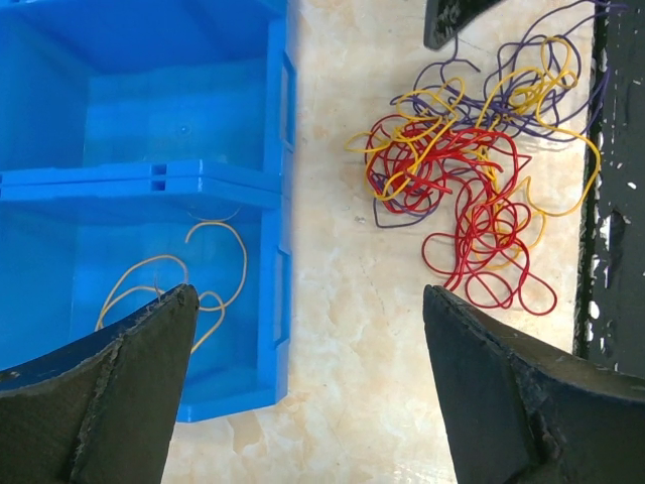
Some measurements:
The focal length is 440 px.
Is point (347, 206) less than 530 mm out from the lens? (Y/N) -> Y.
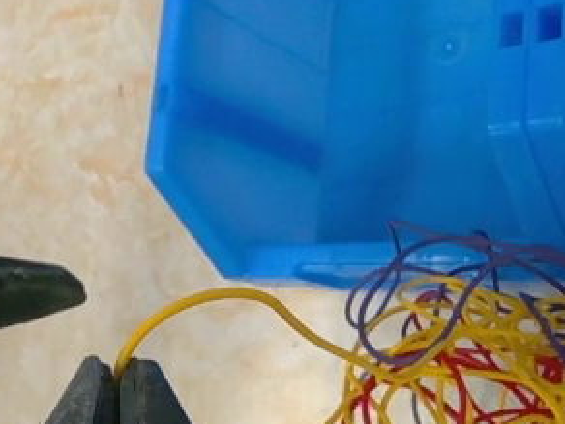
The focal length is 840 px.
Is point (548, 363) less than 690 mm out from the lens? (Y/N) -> Y.
